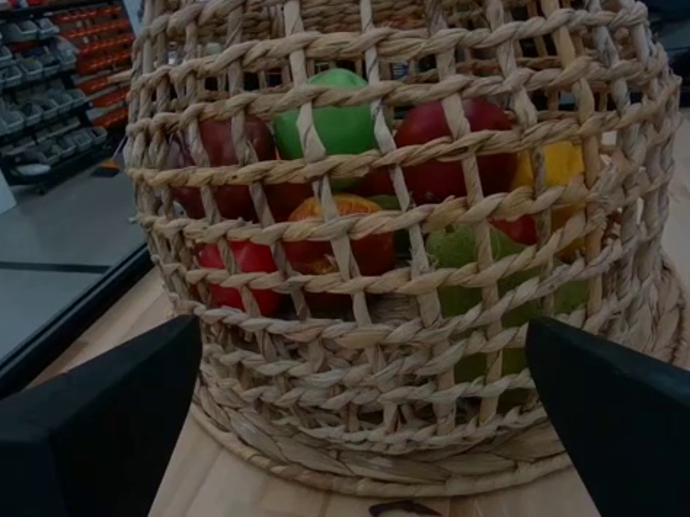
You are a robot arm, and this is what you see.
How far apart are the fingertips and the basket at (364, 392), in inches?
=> Distance is 4.1 inches.
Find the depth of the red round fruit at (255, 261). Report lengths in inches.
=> 8.1 inches.
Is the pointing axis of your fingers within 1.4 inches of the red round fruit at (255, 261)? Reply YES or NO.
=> NO
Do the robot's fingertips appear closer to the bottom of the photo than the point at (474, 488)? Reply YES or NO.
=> NO.
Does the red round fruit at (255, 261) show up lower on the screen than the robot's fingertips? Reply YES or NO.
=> NO.
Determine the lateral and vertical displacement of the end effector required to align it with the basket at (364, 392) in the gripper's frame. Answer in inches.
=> Shift 0.2 inches to the right and 2.7 inches down.
